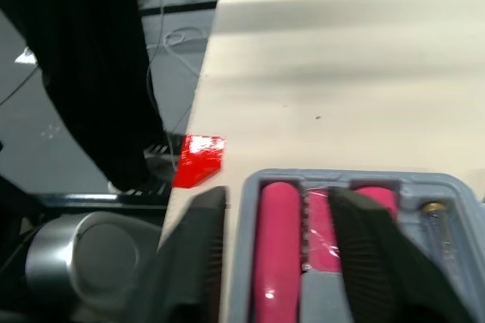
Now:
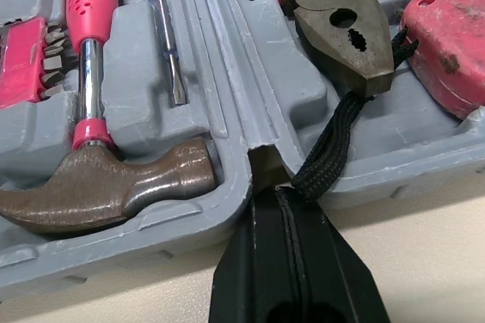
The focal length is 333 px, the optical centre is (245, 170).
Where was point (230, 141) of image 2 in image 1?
out of view
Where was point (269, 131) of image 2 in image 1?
out of view
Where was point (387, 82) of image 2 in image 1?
out of view
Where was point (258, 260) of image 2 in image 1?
on the gripper
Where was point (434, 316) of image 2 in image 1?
out of view
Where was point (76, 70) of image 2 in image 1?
out of view
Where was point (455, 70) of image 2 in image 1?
out of view
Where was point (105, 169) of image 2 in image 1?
out of view
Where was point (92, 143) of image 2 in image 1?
out of view
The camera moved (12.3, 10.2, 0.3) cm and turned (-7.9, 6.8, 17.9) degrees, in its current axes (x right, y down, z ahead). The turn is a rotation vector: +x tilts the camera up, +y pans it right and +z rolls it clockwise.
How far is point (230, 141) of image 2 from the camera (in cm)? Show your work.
Same point in image 1: out of view, so can't triangulate
Depth ≈ 9.2 cm
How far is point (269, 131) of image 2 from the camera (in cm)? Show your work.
Same point in image 1: out of view, so can't triangulate
Depth ≈ 9.1 cm
